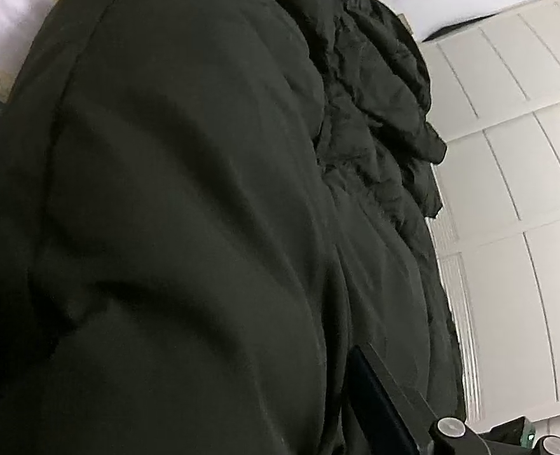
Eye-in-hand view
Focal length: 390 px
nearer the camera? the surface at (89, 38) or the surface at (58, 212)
the surface at (58, 212)
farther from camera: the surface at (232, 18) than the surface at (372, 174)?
nope
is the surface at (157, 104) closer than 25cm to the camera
yep
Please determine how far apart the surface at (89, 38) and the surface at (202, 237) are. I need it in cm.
approximately 7.7cm
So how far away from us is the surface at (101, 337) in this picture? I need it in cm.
approximately 6.8cm
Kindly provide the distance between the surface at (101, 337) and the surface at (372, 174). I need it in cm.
approximately 24.3cm
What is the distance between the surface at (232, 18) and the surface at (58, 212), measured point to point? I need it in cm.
approximately 12.1cm
